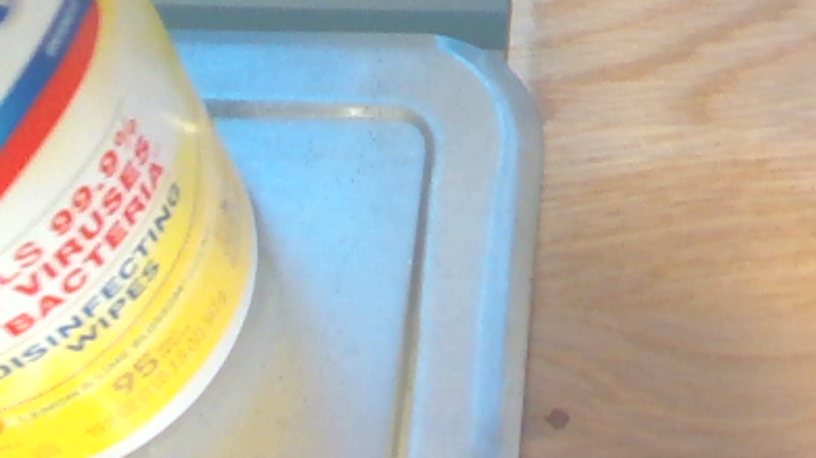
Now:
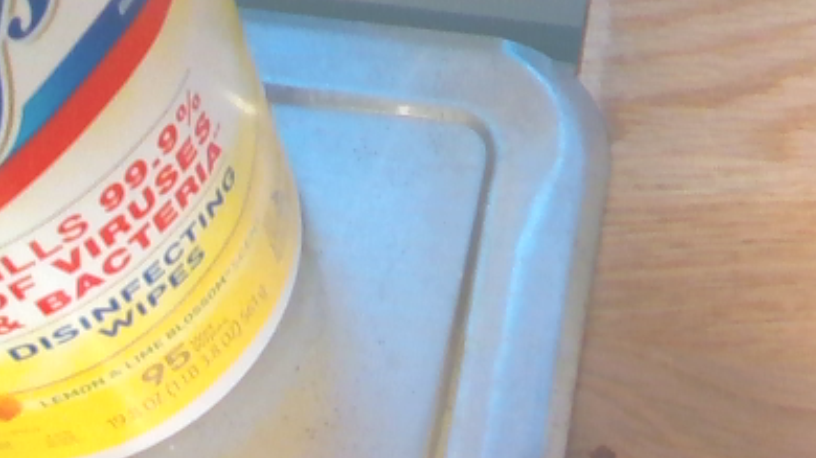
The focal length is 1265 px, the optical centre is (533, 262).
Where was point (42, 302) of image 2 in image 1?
[9, 325]
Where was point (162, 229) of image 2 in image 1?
[114, 247]
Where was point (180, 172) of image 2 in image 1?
[125, 193]
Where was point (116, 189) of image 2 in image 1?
[64, 214]
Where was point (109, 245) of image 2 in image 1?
[65, 267]
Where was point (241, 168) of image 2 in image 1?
[186, 183]
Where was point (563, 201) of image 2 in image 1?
[501, 183]
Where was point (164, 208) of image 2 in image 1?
[113, 227]
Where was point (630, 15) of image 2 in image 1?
[551, 0]
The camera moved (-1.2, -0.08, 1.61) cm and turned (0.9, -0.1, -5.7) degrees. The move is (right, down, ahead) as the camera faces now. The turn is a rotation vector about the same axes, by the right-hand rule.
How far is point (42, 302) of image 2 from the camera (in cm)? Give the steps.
Match in image 1: (9, 325)
Lens distortion: small
Without the rotation = (9, 325) rotated by (-0.9, 0.1, 5.7) degrees = (7, 293)
Parallax in x = 7 - 42 = -35 px
Pixels from centre = 7 - 533 = -526 px
Depth = (focal length * move right - pixels from centre * move ahead) / parallax = (1265 * (-1.2) - (-526) * 1.61) / (-35) = (-1518 - (-846.86)) / (-35) = -671.14 / (-35) = 19.2 cm
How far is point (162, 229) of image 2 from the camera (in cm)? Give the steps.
Match in image 1: (114, 247)
Lens distortion: small
Without the rotation = (114, 247) rotated by (-0.9, 0.1, 5.7) degrees = (119, 225)
Parallax in x = 119 - 162 = -43 px
Pixels from centre = 119 - 533 = -414 px
Depth = (focal length * move right - pixels from centre * move ahead) / parallax = (1265 * (-1.2) - (-414) * 1.61) / (-43) = (-1518 - (-666.54)) / (-43) = -851.46 / (-43) = 19.8 cm
